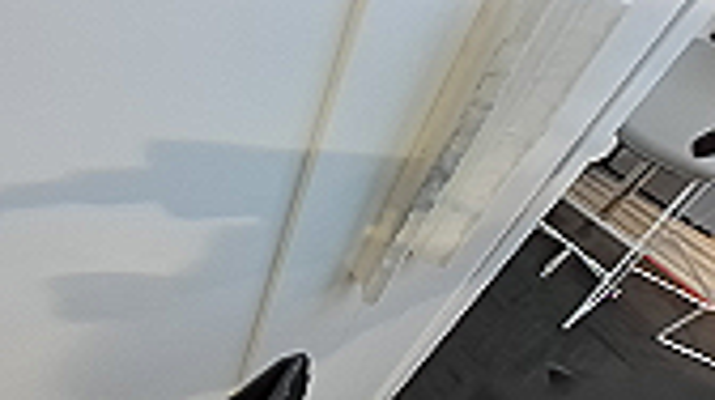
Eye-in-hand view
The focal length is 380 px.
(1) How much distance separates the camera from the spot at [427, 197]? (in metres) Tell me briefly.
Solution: Close to 0.22 m.
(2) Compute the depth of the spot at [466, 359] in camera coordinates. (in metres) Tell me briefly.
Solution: Roughly 1.38 m from the viewpoint.
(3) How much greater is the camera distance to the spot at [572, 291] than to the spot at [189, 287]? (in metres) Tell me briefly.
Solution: The spot at [572, 291] is 1.70 m farther back.
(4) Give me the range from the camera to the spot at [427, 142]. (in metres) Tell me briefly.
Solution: 0.21 m from the camera.
